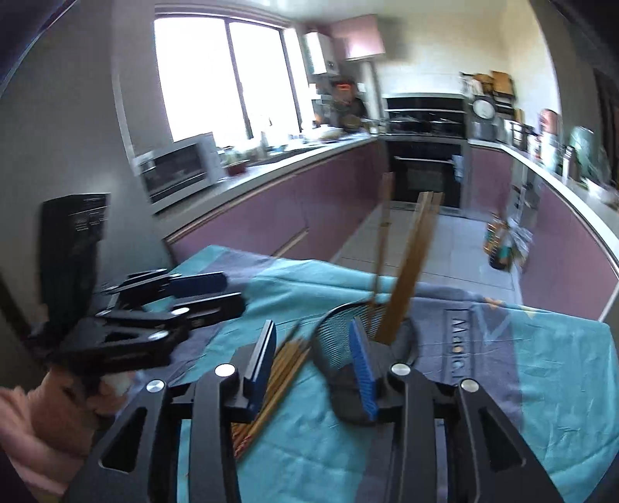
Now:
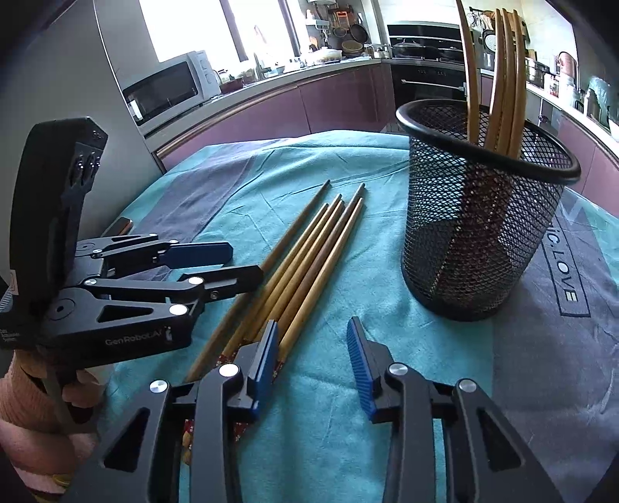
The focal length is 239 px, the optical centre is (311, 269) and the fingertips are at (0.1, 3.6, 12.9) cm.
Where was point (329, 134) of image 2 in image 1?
[305, 266]
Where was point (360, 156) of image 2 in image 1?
[321, 298]
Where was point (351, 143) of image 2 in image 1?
[318, 280]
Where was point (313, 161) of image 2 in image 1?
[289, 296]
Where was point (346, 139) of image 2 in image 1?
[316, 274]
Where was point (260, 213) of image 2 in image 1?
[248, 339]
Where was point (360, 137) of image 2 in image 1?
[326, 273]
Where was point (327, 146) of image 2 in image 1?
[302, 282]
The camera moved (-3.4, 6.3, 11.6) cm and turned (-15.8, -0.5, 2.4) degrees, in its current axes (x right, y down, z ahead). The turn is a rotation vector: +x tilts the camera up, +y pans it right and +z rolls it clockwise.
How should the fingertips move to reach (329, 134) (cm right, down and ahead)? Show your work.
Same point in image 1: (305, 266)
Lens distortion: too large to triangulate
Estimated depth ~ 28.3 cm
Right of the camera ~ 2.3 cm
Down from the camera ~ -17.9 cm
Offset = (right, down, depth) - fingertips = (2.3, -17.9, 28.3) - (0.1, 3.6, 12.9) = (2.2, -21.5, 15.4) cm
Between the fingers? no
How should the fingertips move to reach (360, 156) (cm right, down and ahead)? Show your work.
Same point in image 1: (321, 298)
Lens distortion: too large to triangulate
Estimated depth ~ 23.1 cm
Right of the camera ~ 5.3 cm
Down from the camera ~ -12.0 cm
Offset = (right, down, depth) - fingertips = (5.3, -12.0, 23.1) - (0.1, 3.6, 12.9) = (5.2, -15.6, 10.2) cm
Between the fingers? no
